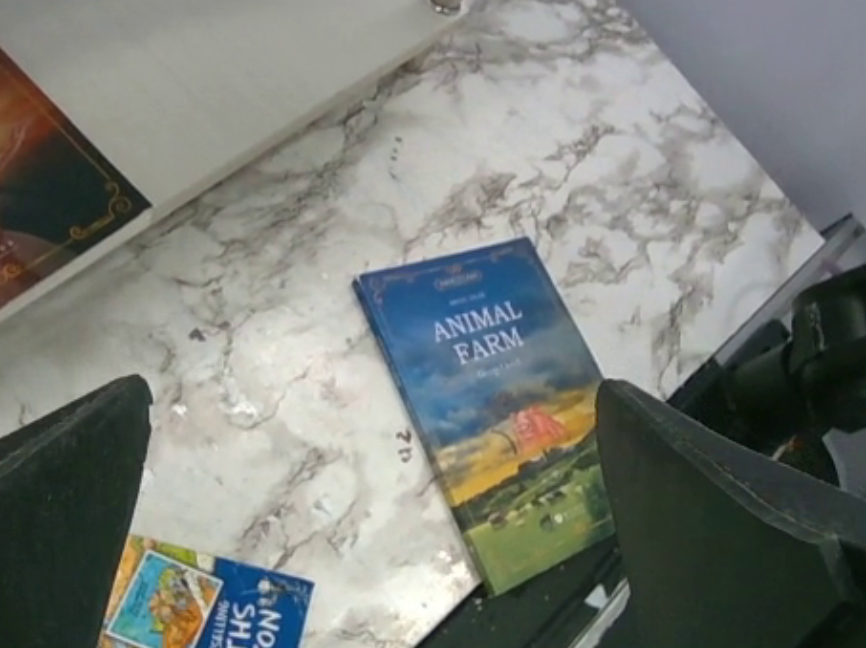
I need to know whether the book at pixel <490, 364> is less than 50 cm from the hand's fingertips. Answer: yes
